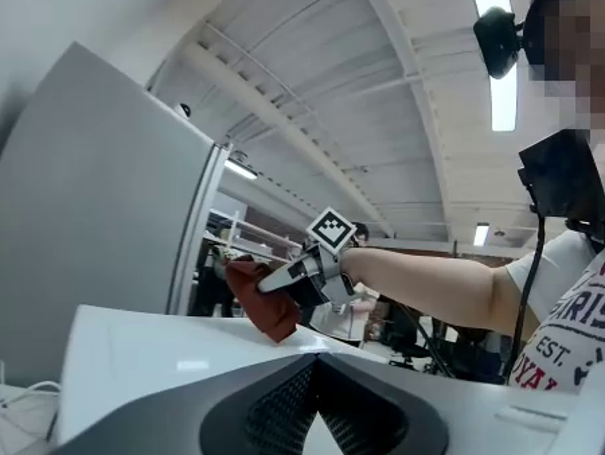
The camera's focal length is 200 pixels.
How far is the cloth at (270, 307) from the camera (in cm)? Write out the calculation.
Actual span ≈ 16.0 cm
Edge pixels: (234, 260), (290, 334)
Apparent span = √((290 − 234)² + (334 − 260)²) = 93 px
Distance from the camera = focal length × actual span / apparent span = 200 × 16.0 / 93 = 34.4 cm
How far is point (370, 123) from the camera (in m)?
1.988
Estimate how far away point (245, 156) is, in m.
2.537
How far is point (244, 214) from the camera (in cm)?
437.8
